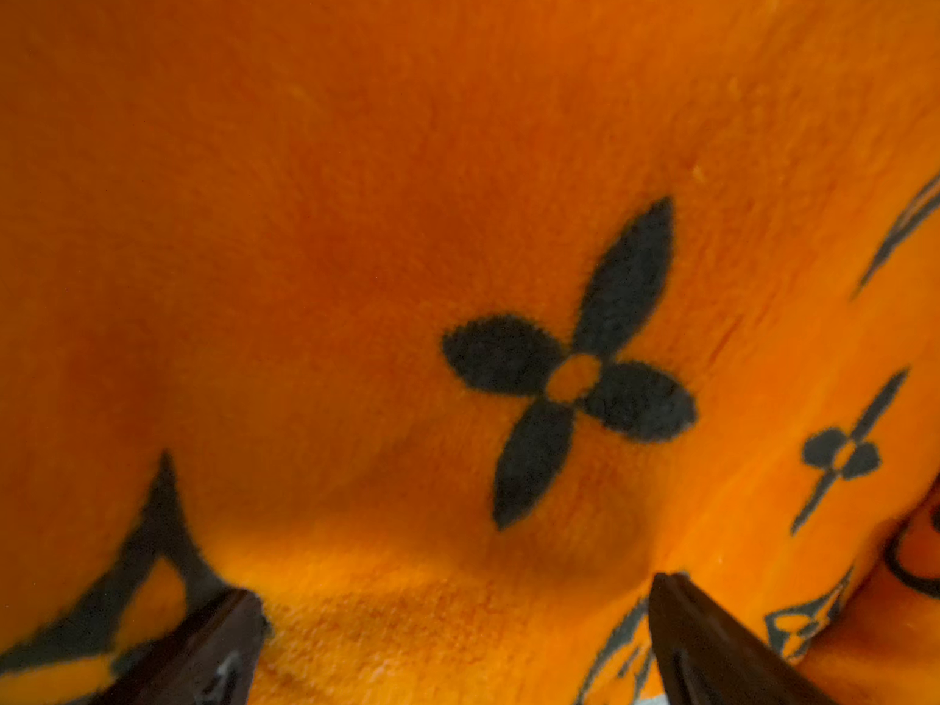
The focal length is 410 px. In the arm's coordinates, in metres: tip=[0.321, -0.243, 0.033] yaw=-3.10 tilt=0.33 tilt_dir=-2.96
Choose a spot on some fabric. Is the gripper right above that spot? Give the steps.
Fabric: at (411, 308)
Going straight down, the gripper lands at: (461, 582)
Gap right in the image ≈ -0.008 m
Gap up in the image ≈ 0.064 m
Image right, in the arm's axes = (cos(yaw), sin(yaw)) = (cos(-3.10), sin(-3.10)) = (-0.999, -0.042)
Image up, in the arm's axes = (-sin(yaw), cos(yaw)) = (0.042, -0.999)
Move = gap right × image right + gap up × image up = -0.008 × (-0.999, -0.042) + 0.064 × (0.042, -0.999) = (0.011, -0.064) m
Goal = tip + move = (0.321, -0.243) + (0.011, -0.064) = (0.332, -0.307) m
Distance to move = √(0.011² + (-0.064)²) = 0.065 m
Lined up (within 0.02 m)? 0.065 ≥ 0.02, so no
